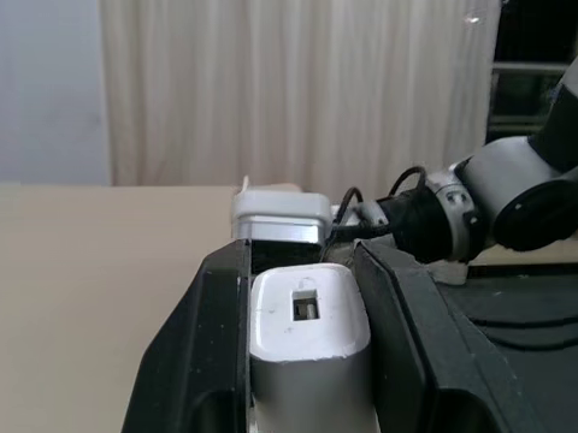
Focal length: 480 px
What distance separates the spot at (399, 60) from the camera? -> Maybe 137.1 cm.
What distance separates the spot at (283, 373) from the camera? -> Maybe 7.6 cm.
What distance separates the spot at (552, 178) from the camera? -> Maybe 31.3 cm.
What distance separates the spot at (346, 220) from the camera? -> Maybe 32.6 cm.
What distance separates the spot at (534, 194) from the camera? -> Maybe 31.3 cm.
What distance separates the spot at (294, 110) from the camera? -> Maybe 137.0 cm.
